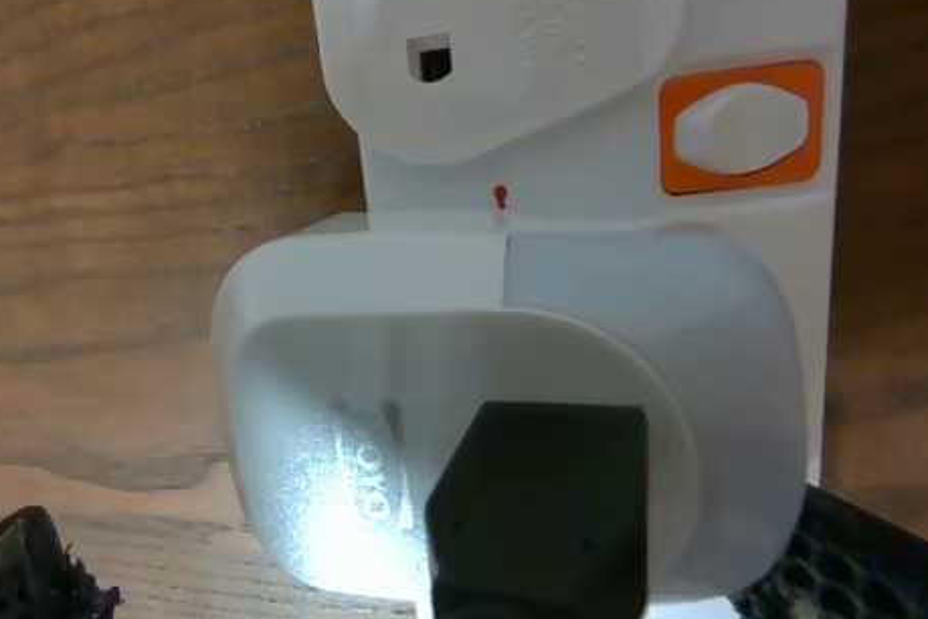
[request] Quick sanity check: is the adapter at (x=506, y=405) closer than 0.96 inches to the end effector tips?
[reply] Nope.
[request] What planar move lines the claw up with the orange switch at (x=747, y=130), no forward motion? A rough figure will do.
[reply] Right 2 inches, then up 2 inches.
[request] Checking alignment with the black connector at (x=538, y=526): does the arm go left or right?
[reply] Right.
